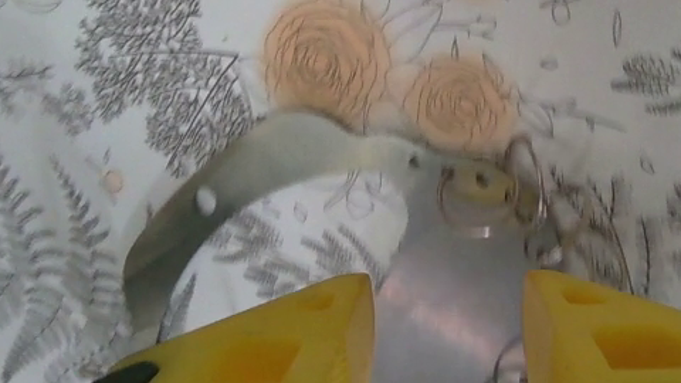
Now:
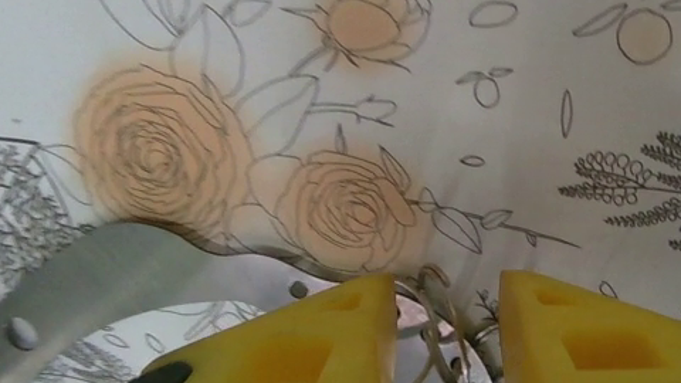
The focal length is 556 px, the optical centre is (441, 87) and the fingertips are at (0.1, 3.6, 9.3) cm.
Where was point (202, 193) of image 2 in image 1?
[350, 91]
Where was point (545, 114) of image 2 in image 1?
[601, 29]
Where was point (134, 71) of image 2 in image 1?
[312, 2]
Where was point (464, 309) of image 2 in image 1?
[540, 176]
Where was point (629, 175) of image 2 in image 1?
[662, 74]
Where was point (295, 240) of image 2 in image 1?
[416, 125]
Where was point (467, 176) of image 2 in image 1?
[544, 77]
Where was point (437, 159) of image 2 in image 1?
[523, 64]
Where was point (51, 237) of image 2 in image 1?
[235, 127]
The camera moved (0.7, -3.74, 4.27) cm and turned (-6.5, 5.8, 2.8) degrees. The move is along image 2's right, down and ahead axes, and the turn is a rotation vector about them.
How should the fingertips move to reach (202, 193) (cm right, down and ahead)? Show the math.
In image 1: (350, 91)
Lens distortion: small
Corrected for the turn = (350, 91) rotated by (6.5, -5.8, -2.8) degrees = (289, 33)
Disparity in y = 33 − 193 = -160 px
Pixels from centre = 33 − 87 = -54 px
Depth = (focal length × move down − pixels from centre × move ahead) ÷ disparity = (556 × (-3.74) − (-54) × 4.27) ÷ (-160) = (-2079.44 − (-230.58)) ÷ (-160) = -1848.86 ÷ (-160) = 11.6 cm
Right of the camera = (x − centre x) × depth ÷ focal length = (202 − 441) × 11.6 ÷ 556 = -5.0 cm
Down from the camera = (y − centre y) × depth ÷ focal length = (193 − 87) × 11.6 ÷ 556 = 2.2 cm
Offset = (right, down, depth) − fingertips = (-5.0, 2.2, 11.6) − (0.1, 3.6, 9.3) = (-5.1, -1.4, 2.3) cm
Would closing now pinch that exact spot? no
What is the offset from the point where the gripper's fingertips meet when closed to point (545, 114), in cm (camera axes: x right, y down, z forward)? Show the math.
In image 1: (601, 29)
Lens distortion: small
Corrected for the turn = (601, 29) rotated by (6.5, -5.8, -2.8) degrees = (539, -40)
Disparity in y = -40 − 114 = -154 px
Pixels from centre = -40 − 87 = -127 px
Depth = (focal length × move down − pixels from centre × move ahead) ÷ disparity = (556 × (-3.74) − (-127) × 4.27) ÷ (-154) = (-2079.44 − (-542.29)) ÷ (-154) = -1537.15 ÷ (-154) = 10.0 cm
Right of the camera = (x − centre x) × depth ÷ focal length = (545 − 441) × 10.0 ÷ 556 = 1.9 cm
Down from the camera = (y − centre y) × depth ÷ focal length = (114 − 87) × 10.0 ÷ 556 = 0.5 cm
Offset = (right, down, depth) − fingertips = (1.9, 0.5, 10.0) − (0.1, 3.6, 9.3) = (1.8, -3.1, 0.7) cm
Would closing now pinch that exact spot? no
